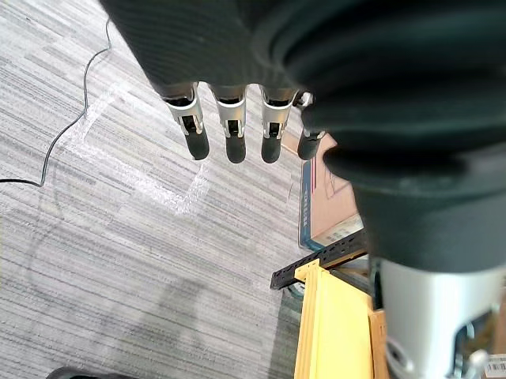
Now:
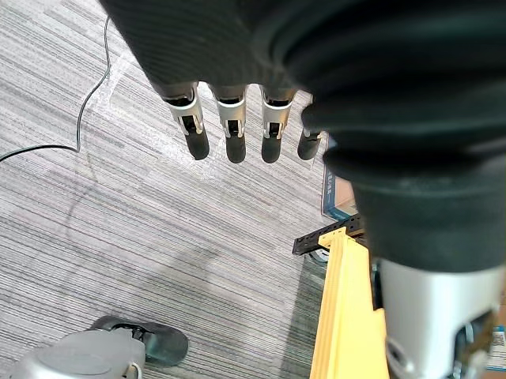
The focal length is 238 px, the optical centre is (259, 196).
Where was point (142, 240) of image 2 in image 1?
[108, 280]
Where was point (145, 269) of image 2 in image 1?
[109, 313]
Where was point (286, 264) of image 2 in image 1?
[264, 300]
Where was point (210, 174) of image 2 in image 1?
[185, 208]
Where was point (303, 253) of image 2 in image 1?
[281, 288]
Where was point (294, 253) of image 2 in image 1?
[272, 287]
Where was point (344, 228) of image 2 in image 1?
[317, 260]
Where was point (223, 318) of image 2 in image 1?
[195, 365]
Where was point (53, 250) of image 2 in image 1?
[8, 294]
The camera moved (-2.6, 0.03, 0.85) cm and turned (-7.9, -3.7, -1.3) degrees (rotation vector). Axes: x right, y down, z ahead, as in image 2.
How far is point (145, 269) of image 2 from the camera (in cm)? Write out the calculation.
Match in image 1: (109, 313)
Lens distortion: small
Corrected for the turn = (109, 313) rotated by (7.9, 3.7, 1.3) degrees = (135, 268)
Disparity in x = 135 - 145 = -10 px
Pixels from centre = 135 - 259 = -124 px
Depth = (focal length · move right - pixels from centre · move ahead) / disparity = (238 · (-2.6) - (-124) · 0.85) / (-10) = (-618.8 - (-105.4)) / (-10) = -513.4 / (-10) = 51.3 cm
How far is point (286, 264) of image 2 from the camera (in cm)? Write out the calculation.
Match in image 1: (264, 300)
Lens distortion: small
Corrected for the turn = (264, 300) rotated by (7.9, 3.7, 1.3) degrees = (277, 263)
Disparity in x = 277 - 286 = -9 px, too small to triangulate
Depth by eye ≈ 68.0 cm
